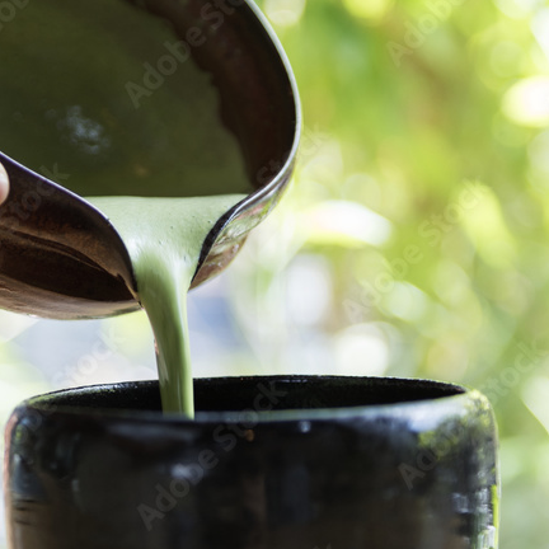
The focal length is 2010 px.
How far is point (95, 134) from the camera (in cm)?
61.6
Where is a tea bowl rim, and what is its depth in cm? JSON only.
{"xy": [254, 416], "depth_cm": 46.7}
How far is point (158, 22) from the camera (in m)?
0.621
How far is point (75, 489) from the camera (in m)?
0.480
